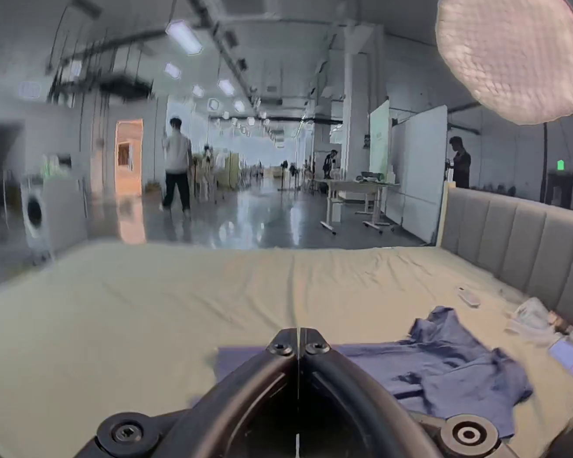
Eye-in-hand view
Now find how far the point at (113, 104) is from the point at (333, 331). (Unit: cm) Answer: 839.3 centimeters.
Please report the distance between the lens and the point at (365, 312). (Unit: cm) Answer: 67.9 centimeters.
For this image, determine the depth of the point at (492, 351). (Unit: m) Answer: 0.435 meters.
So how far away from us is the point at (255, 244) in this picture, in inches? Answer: 114.3 inches.
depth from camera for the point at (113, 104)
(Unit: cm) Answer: 567.8 centimeters.
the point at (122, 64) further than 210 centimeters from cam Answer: Yes.
